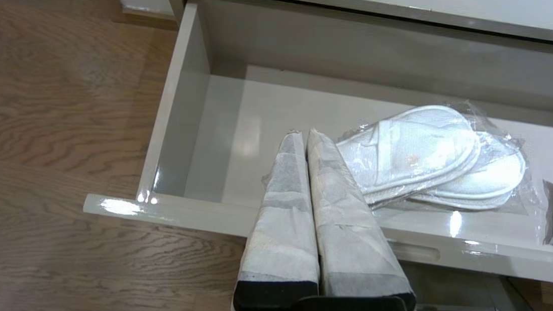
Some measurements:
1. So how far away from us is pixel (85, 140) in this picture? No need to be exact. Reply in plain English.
The distance from the camera to pixel (85, 140) is 0.98 metres.
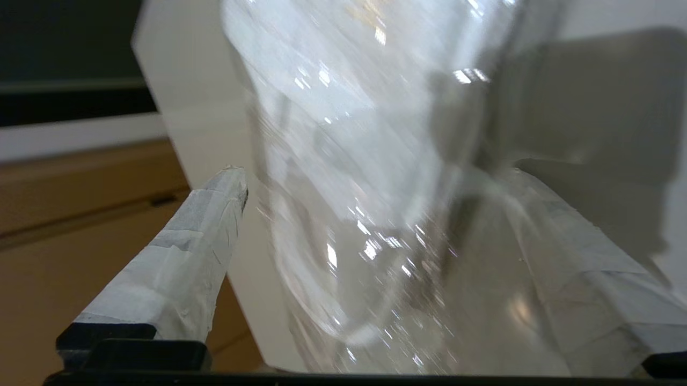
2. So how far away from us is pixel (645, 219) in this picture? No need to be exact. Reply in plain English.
The distance from the camera to pixel (645, 219) is 0.12 metres.
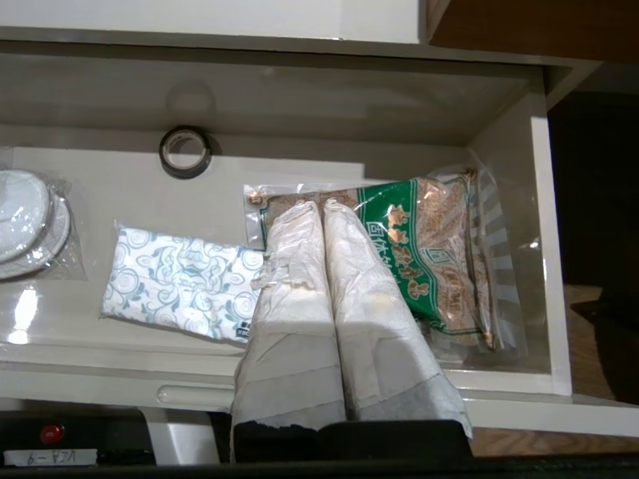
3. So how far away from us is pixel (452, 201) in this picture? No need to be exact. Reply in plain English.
The distance from the camera to pixel (452, 201) is 0.50 metres.
